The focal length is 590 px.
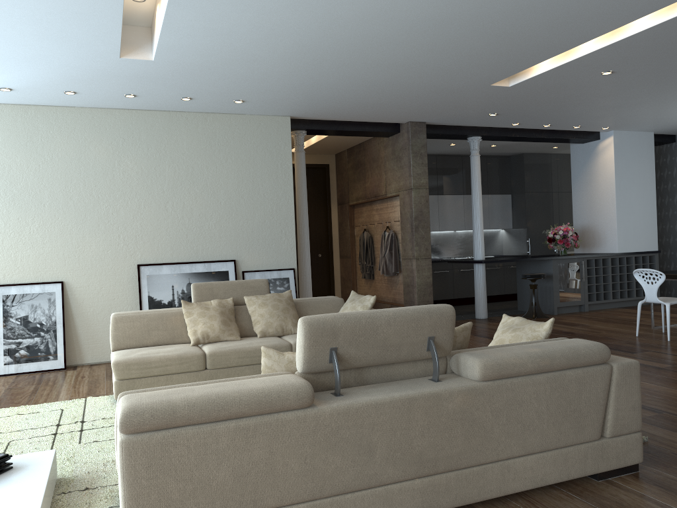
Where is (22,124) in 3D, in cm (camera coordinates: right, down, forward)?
(-355, -146, 659)

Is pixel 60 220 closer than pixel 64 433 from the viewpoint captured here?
No

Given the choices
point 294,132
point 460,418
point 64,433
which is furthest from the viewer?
point 294,132

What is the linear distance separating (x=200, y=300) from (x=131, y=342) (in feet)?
2.50

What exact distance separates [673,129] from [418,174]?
16.3ft

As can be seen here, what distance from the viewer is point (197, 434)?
7.29ft

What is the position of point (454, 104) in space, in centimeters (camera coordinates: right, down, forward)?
(148, -191, 747)

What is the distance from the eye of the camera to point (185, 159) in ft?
23.8

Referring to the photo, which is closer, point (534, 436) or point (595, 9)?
point (534, 436)

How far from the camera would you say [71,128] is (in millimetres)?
6771

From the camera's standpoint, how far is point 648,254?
10.2 m

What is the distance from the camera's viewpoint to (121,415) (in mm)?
2136

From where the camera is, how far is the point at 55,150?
6714 mm

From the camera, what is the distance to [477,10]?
4.46 meters

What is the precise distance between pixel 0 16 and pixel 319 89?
3.20 m

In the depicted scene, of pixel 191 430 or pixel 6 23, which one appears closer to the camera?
pixel 191 430

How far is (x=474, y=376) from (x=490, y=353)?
0.17m

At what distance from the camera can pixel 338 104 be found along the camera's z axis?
7.21 m

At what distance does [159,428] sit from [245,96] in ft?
16.8

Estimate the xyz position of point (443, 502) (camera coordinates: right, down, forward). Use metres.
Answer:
(0.47, 1.11, 2.61)

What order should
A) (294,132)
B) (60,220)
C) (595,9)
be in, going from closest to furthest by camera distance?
(595,9), (60,220), (294,132)

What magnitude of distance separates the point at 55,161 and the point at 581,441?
20.3ft

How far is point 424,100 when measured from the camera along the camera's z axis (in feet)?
23.6
